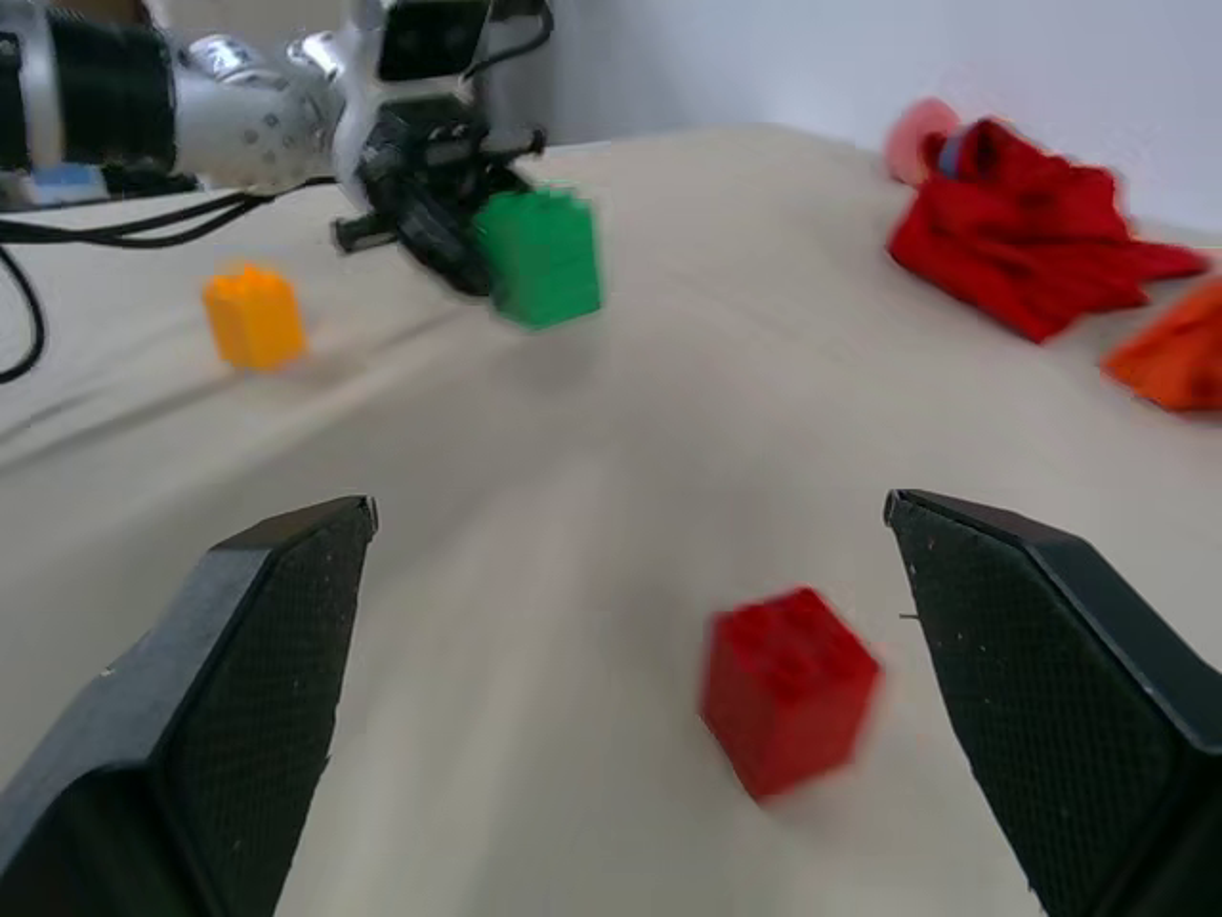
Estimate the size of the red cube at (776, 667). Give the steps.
True span ≈ 4.6 cm
Endpoints: (741, 608), (837, 767)
Apparent span = sqrt((837 - 741)^2 + (767 - 608)^2) = 186 px
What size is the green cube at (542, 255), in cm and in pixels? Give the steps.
True span ≈ 5.2 cm
Endpoints: (528, 192), (559, 324)
Apparent span = sqrt((559 - 528)^2 + (324 - 192)^2) = 136 px
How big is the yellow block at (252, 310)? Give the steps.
True span ≈ 4.9 cm
Endpoints: (241, 269), (269, 368)
Apparent span = sqrt((269 - 241)^2 + (368 - 269)^2) = 103 px
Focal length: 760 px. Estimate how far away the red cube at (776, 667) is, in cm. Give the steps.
Depth = focal length * true span / apparent span = 760 * 4.6 / 186 = 18.8 cm
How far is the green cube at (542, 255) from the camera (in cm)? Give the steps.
Depth = focal length * true span / apparent span = 760 * 5.2 / 136 = 29.1 cm
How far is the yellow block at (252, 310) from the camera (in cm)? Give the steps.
Depth = focal length * true span / apparent span = 760 * 4.9 / 103 = 36.2 cm
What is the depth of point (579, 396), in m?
0.35
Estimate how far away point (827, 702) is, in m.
0.17
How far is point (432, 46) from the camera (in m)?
0.30
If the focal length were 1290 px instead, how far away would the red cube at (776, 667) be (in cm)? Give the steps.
Depth = focal length * true span / apparent span = 1290 * 4.6 / 186 = 31.9 cm
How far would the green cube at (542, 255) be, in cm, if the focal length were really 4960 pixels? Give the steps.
Depth = focal length * true span / apparent span = 4960 * 5.2 / 136 = 189.6 cm
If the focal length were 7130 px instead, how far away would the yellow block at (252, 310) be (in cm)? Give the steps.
Depth = focal length * true span / apparent span = 7130 * 4.9 / 103 = 339.2 cm
